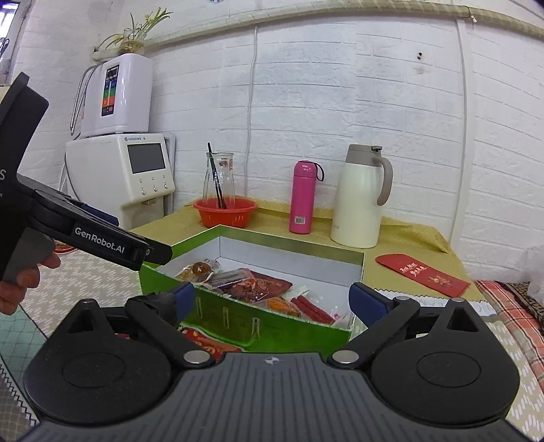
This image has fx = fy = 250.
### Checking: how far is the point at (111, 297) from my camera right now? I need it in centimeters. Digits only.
32.3

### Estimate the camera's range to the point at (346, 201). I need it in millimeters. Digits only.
621

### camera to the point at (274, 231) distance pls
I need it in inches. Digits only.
27.7

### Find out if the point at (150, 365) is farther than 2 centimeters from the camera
Yep

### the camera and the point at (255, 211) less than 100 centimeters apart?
Yep

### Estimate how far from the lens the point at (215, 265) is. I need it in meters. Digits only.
0.434

